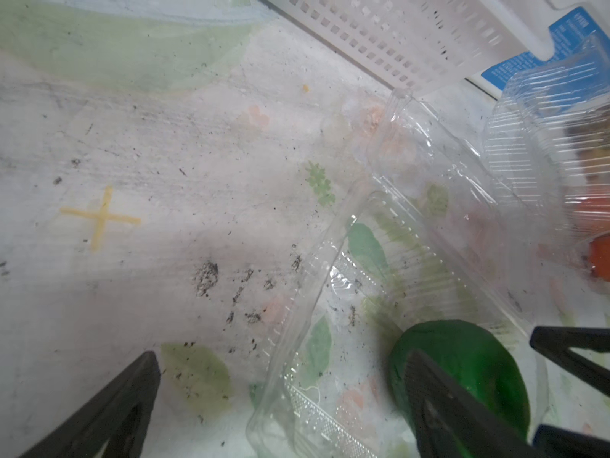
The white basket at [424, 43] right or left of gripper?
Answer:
right
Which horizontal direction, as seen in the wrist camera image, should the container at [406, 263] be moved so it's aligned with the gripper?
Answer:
left
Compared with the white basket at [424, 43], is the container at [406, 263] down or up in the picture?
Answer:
down
